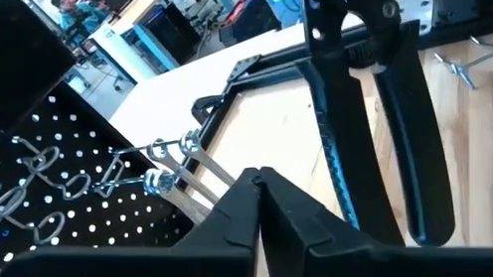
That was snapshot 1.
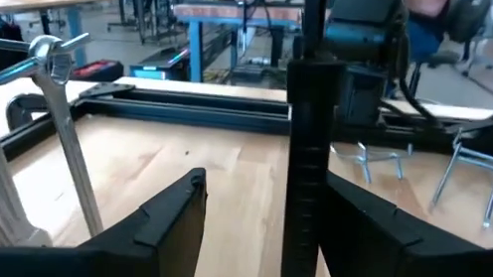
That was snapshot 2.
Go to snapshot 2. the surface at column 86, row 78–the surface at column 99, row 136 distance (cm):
179
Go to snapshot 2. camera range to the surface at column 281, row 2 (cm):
157
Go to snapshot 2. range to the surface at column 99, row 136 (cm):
39
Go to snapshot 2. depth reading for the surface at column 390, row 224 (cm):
7
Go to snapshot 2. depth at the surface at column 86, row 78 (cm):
194
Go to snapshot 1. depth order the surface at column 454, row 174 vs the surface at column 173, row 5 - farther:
surface at column 173, row 5
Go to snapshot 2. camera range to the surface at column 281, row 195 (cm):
30
